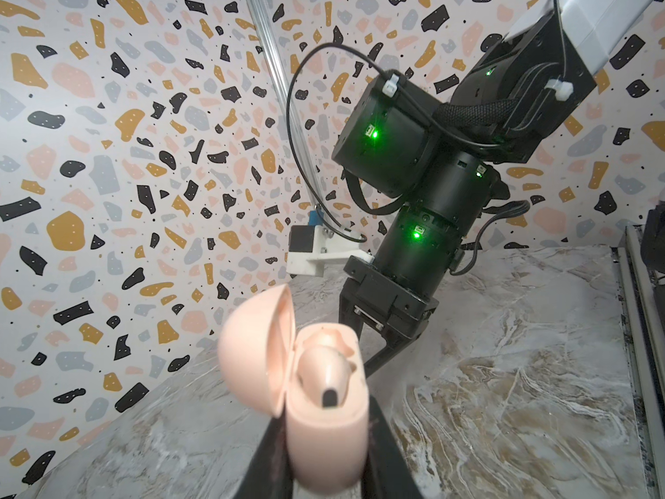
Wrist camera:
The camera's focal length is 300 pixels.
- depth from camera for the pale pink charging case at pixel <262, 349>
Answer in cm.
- 7.1 centimeters from the camera.
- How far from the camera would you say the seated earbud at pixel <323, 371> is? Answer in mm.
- 71 millimeters from the camera.
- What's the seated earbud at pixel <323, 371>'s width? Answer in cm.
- I'd put it at 1.3 centimeters.
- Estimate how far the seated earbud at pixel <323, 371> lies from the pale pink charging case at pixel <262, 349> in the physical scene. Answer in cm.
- Around 1.6 centimeters.
